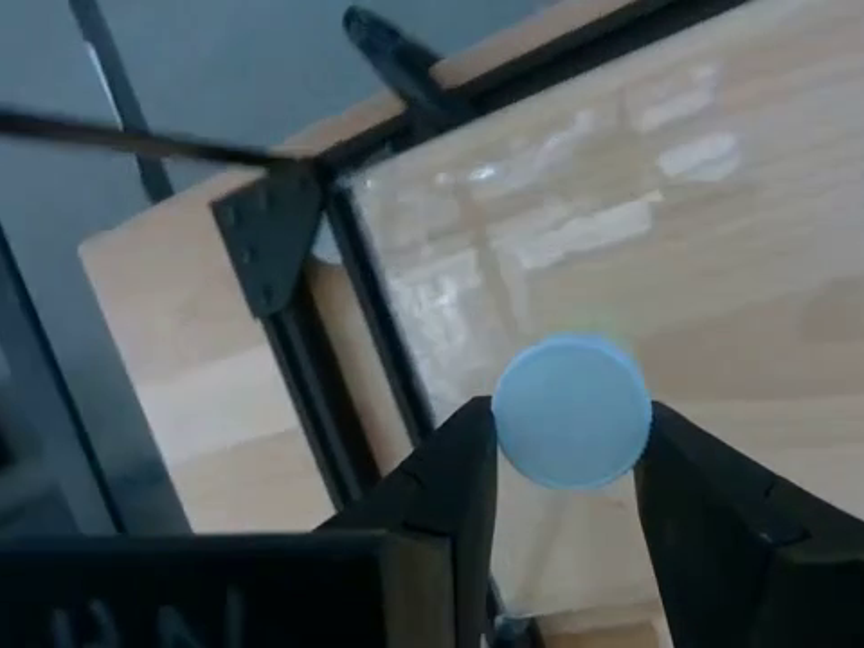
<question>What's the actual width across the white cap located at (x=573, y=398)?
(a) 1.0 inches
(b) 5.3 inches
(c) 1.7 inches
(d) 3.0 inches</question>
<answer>(a) 1.0 inches</answer>
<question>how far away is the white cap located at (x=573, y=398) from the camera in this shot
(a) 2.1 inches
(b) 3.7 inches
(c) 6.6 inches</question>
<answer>(b) 3.7 inches</answer>
